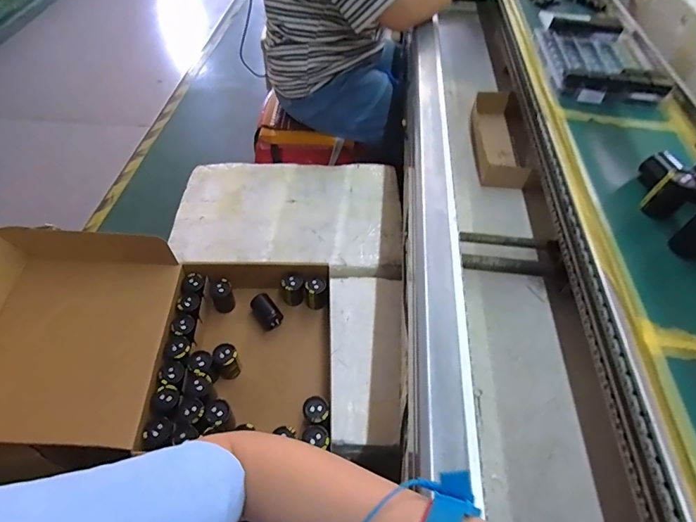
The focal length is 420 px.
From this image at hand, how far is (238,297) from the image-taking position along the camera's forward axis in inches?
27.66

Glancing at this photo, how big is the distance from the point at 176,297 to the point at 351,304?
0.287 metres

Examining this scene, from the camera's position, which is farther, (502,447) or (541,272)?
(541,272)

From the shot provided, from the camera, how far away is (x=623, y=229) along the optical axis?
541 mm

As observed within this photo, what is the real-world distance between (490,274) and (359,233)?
11.00 inches

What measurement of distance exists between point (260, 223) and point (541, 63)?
58.0 cm

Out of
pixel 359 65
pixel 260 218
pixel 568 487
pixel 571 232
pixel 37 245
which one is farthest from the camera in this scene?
pixel 359 65

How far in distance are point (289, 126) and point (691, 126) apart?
82.1 cm

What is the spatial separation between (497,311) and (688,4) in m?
0.754

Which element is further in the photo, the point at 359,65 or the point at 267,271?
the point at 359,65

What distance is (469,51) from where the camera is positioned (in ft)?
3.799

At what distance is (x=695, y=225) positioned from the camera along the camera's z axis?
489mm

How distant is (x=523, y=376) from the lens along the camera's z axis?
1.691 feet

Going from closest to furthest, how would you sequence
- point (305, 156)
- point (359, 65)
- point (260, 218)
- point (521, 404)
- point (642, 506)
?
point (642, 506), point (521, 404), point (260, 218), point (359, 65), point (305, 156)

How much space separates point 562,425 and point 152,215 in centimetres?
170.1

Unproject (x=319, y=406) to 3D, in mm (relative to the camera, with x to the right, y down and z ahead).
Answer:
(-39, 193, 549)

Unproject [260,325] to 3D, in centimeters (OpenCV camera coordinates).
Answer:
(-14.8, 10.7, 68.4)

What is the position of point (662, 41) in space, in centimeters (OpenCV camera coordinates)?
(62.6, -44.1, 89.9)

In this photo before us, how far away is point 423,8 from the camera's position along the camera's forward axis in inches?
33.26

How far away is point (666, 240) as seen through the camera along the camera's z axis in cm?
52.4

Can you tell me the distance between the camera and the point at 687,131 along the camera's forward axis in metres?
0.660

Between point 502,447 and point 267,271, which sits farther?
point 267,271

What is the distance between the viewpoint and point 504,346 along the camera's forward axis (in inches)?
21.19
